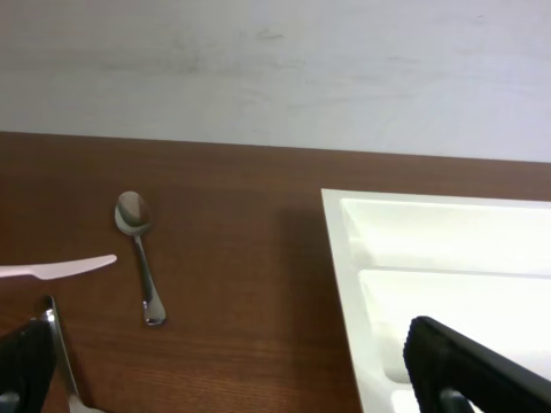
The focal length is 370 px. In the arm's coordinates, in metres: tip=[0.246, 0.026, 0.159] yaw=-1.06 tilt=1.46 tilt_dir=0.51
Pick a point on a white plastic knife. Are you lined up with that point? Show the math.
White plastic knife: at (20, 272)
Going straight down, the gripper lands: below the image
Offset right in the image ≈ -0.208 m
Offset up in the image ≈ 0.210 m
Image right, in the arm's axes = (cos(yaw), sin(yaw)) = (cos(-1.06), sin(-1.06)) = (0.489, -0.872)
Image up, in the arm's axes = (-sin(yaw), cos(yaw)) = (0.872, 0.489)
Move = offset right × image right + offset up × image up = -0.208 × (0.489, -0.872) + 0.210 × (0.872, 0.489) = (0.081, 0.284) m
Goal = tip + move = (0.246, 0.026) + (0.081, 0.284) = (0.327, 0.310) m
Distance to move = √(0.081² + 0.284²) = 0.295 m
Lined up (within 0.02 m)? 0.295 ≥ 0.02, so no
